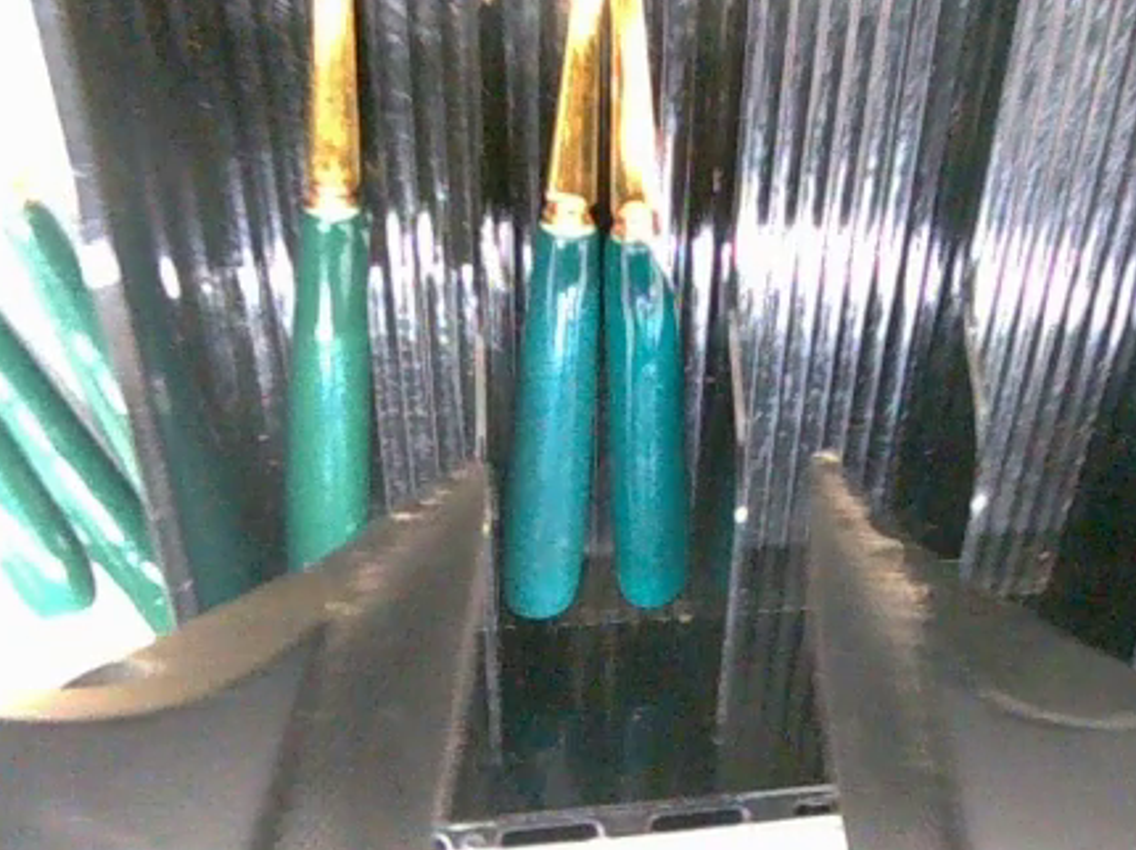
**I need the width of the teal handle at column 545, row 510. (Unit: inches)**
About 0.5 inches across.

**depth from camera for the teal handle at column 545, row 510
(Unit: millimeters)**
The depth is 186 millimeters.

